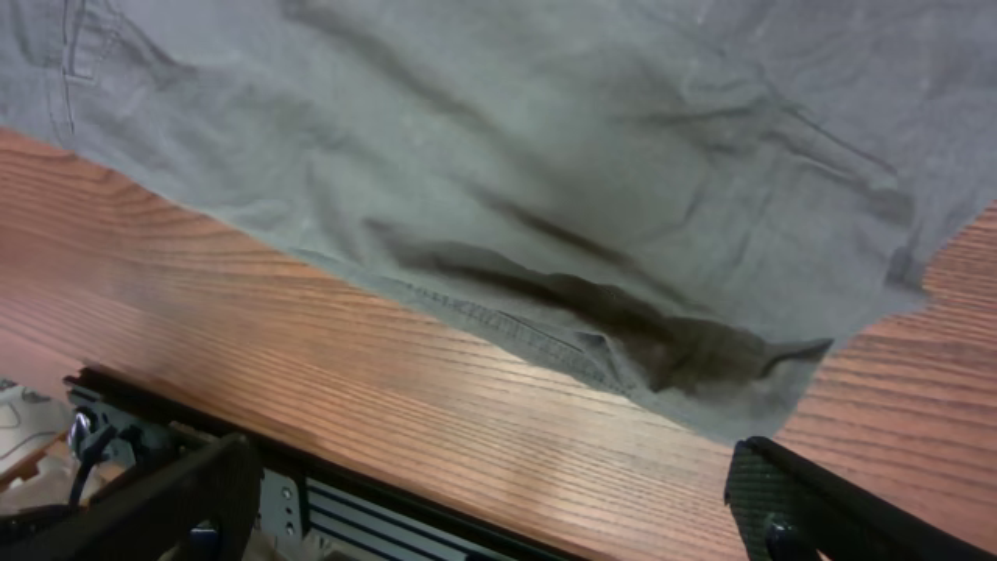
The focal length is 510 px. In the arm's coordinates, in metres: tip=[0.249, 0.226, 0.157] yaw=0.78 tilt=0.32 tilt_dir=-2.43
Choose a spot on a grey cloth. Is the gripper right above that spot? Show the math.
Grey cloth: pixel (656, 184)
Spot straight below the gripper: (606, 219)
Error right in the picture ≈ 0.021 m
Error up in the picture ≈ 0.018 m
Picture right, in the arm's axes = (cos(yaw), sin(yaw)) = (cos(0.78), sin(0.78)) = (0.711, 0.703)
Picture up, in the arm's axes = (-sin(yaw), cos(yaw)) = (-0.703, 0.711)
Move = error right × picture right + error up × picture up = 0.021 × (0.711, 0.703) + 0.018 × (-0.703, 0.711) = (0.002, 0.028) m
Target = tip + move = (0.249, 0.226) + (0.002, 0.028) = (0.251, 0.254) m
Distance to move = √(0.002² + 0.028²) = 0.028 m
Lined up (within 0.02 m)? 0.028 ≥ 0.02, so no
